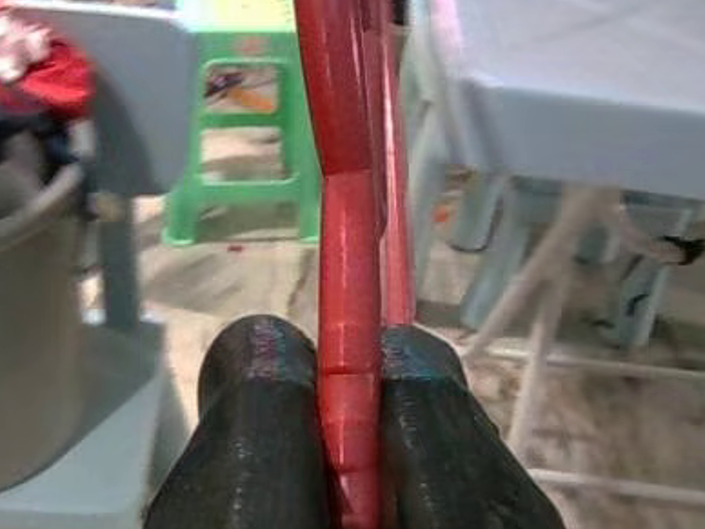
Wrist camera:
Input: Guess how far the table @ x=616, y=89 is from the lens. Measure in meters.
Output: 0.337 meters
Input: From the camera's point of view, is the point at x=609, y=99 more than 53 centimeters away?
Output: no
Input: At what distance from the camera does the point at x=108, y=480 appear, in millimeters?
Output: 671 millimeters
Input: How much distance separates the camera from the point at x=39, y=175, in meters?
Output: 0.535 meters
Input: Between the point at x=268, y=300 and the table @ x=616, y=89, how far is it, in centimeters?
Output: 105.3 centimeters
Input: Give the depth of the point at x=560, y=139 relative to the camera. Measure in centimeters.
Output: 34.8 centimeters
